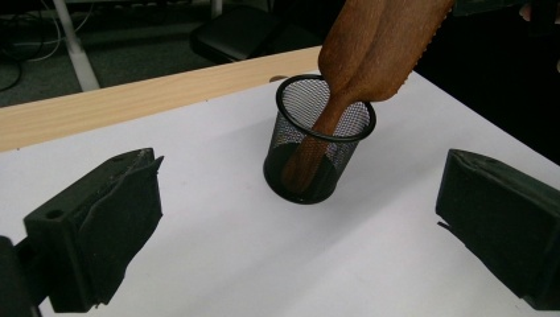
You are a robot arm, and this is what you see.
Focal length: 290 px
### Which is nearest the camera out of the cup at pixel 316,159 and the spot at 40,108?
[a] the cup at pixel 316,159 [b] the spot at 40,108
a

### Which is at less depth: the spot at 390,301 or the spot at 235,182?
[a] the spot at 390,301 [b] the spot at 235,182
a

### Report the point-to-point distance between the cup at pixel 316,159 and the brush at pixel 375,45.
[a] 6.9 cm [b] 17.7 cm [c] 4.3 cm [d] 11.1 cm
d

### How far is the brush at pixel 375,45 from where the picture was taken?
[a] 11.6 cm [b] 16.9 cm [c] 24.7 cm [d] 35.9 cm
c

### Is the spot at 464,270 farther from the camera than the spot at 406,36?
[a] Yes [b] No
a

